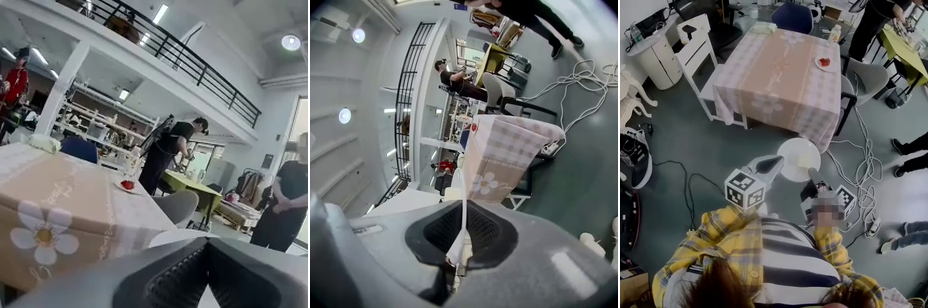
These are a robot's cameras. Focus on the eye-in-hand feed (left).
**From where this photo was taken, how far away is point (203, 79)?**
390.9 cm from the camera.

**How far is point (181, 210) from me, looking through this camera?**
Close to 106.1 cm.

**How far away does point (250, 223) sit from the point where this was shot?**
About 291.7 cm from the camera.

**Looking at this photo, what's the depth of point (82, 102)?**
379.9 cm or so.

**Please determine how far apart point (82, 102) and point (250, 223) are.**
The distance is about 466.6 cm.

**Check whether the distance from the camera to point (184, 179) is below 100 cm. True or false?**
false

